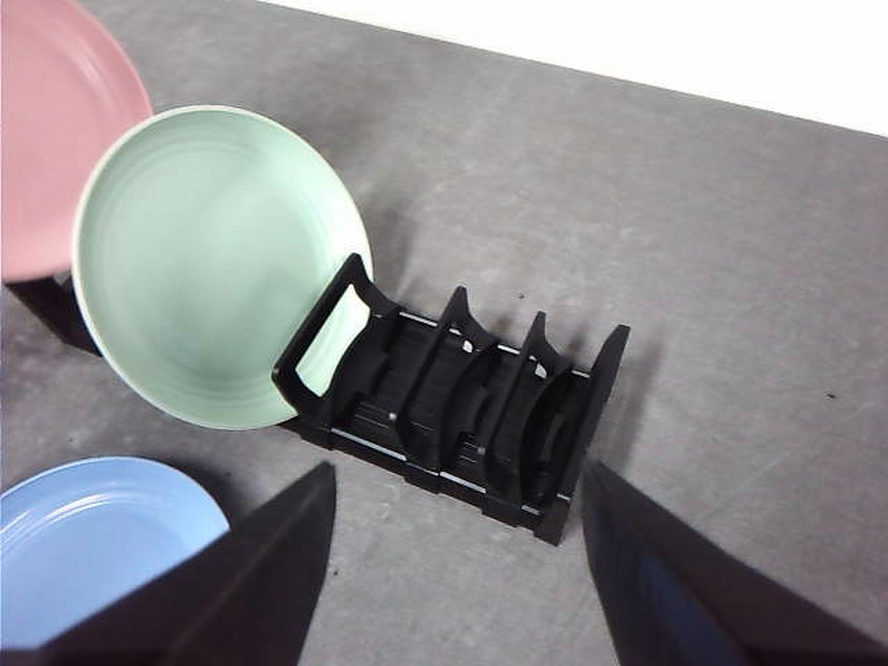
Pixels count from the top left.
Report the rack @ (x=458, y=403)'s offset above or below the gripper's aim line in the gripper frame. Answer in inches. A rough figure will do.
Down by 5in.

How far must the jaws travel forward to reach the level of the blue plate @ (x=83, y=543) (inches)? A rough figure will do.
~8in.

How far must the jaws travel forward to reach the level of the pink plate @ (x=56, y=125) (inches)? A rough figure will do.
~13in.

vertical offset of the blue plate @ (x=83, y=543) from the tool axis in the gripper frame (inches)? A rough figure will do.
Down by 8in.

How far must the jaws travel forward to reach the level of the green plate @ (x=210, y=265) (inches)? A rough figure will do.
~11in.

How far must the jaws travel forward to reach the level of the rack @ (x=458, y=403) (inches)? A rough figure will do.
~11in.

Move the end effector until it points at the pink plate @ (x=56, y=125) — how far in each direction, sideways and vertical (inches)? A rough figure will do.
Left by 10in, up by 2in.

